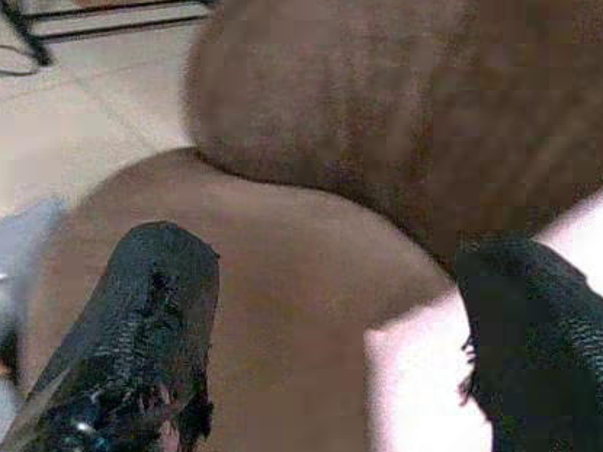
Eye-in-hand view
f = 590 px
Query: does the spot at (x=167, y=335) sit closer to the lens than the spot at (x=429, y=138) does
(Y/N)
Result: Y
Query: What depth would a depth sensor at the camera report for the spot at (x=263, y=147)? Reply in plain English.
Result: In camera coordinates, the spot at (x=263, y=147) has a depth of 0.787 m.
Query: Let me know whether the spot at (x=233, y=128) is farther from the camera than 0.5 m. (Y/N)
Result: Y
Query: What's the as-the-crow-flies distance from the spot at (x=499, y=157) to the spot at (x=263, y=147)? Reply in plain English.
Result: The distance of the spot at (x=499, y=157) from the spot at (x=263, y=147) is about 0.300 m.
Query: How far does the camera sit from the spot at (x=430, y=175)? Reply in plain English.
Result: The z-distance from the camera to the spot at (x=430, y=175) is 0.741 m.
